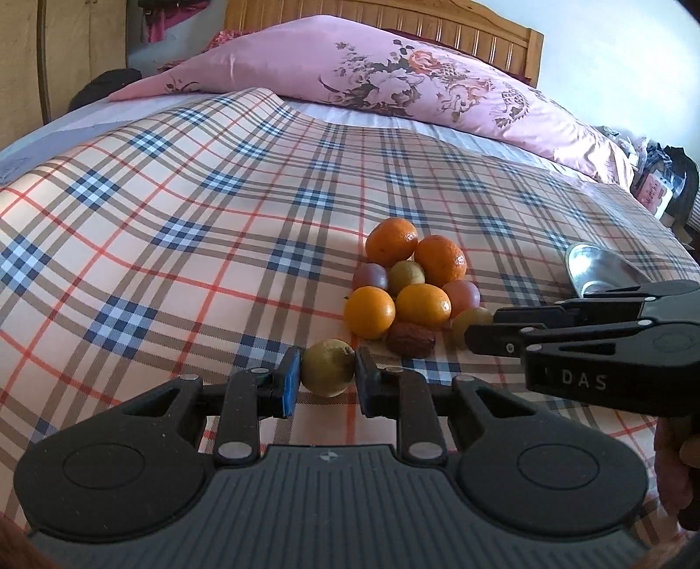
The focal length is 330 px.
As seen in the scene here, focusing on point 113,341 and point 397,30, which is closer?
point 113,341

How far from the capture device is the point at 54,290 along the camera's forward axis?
16.1 cm

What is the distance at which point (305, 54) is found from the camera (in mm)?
650

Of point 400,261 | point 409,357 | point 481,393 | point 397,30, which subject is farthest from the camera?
point 397,30

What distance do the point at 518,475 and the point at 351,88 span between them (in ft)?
2.618

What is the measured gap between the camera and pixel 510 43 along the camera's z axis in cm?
141.0

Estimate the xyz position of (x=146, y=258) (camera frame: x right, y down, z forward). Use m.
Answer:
(-0.143, -0.014, 0.220)

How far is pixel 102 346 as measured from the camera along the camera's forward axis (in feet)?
0.517

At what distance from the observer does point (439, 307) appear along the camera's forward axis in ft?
0.662

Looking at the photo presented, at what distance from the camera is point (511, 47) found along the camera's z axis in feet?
4.664

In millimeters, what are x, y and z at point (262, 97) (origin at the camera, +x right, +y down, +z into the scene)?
(-131, -329, 524)

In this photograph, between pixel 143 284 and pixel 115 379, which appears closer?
pixel 115 379

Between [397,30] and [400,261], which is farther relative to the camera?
[397,30]

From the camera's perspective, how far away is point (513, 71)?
1518 millimetres

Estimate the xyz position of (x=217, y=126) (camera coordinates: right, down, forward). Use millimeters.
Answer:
(-157, -203, 388)

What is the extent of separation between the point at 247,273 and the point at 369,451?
18.9 cm

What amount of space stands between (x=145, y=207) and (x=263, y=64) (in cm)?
60.4

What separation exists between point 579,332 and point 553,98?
236.9 centimetres

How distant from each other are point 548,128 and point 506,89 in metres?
0.169

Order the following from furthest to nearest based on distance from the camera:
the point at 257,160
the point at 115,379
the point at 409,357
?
the point at 257,160 > the point at 409,357 > the point at 115,379

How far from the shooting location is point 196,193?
0.974ft

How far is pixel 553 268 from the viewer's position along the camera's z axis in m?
0.286

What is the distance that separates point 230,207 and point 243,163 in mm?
105
